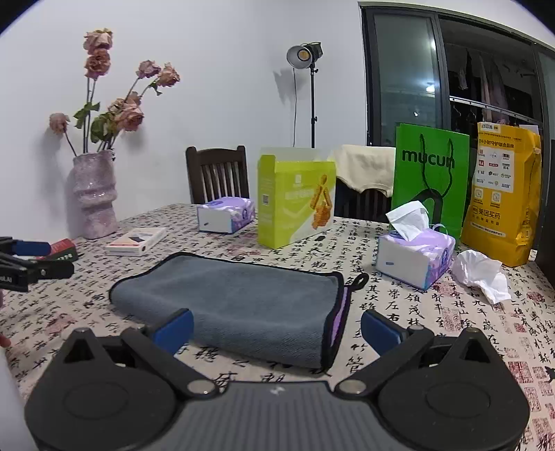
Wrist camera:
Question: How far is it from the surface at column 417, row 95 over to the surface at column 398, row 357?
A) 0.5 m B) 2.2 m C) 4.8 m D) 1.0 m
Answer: B) 2.2 m

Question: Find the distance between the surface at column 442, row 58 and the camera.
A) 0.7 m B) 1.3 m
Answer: B) 1.3 m

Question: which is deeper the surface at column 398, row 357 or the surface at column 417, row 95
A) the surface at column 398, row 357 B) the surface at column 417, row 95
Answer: B) the surface at column 417, row 95

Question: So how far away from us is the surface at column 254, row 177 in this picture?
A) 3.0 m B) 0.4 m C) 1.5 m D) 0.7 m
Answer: C) 1.5 m

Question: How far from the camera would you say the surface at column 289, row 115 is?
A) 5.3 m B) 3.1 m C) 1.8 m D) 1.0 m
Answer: C) 1.8 m

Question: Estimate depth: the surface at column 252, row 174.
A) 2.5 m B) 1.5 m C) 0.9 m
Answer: B) 1.5 m

